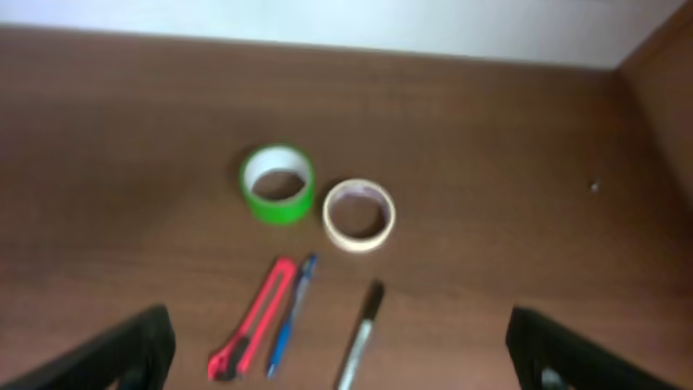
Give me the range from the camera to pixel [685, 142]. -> Roughly 54.2 cm
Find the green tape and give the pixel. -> [278, 184]
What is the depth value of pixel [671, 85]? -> Roughly 56.4 cm
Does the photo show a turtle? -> No
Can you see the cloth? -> No
